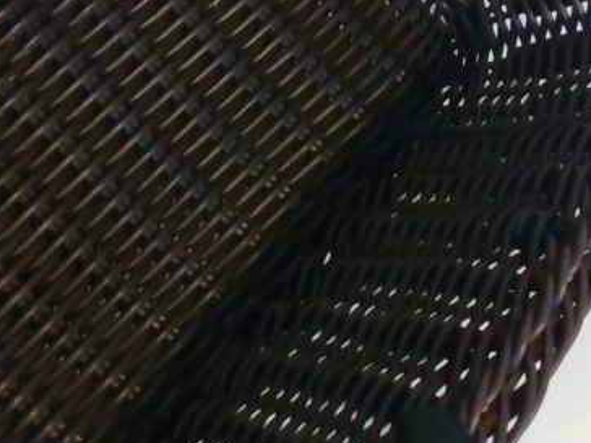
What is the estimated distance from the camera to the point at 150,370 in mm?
298

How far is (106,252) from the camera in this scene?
29.2 cm

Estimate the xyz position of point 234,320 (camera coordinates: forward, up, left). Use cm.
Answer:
(30.9, -3.6, 2.2)

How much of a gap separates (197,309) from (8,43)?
0.114 metres

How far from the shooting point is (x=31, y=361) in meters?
0.279

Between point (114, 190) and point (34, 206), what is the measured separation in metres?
0.028

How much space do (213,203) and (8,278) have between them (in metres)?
0.076

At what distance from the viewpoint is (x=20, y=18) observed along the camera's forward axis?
10.98 inches

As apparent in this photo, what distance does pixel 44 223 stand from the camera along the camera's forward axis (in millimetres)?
283

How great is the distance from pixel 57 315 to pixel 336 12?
0.156m

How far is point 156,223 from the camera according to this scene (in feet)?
0.983

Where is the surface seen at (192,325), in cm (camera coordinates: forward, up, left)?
(30.5, -3.8, 3.7)

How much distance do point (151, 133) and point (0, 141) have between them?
52mm

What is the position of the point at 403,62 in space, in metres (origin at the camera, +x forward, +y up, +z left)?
(0.328, 0.062, -0.042)

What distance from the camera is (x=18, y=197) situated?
279 millimetres

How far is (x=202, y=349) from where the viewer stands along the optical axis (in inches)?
12.01

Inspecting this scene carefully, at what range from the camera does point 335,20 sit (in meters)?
0.327
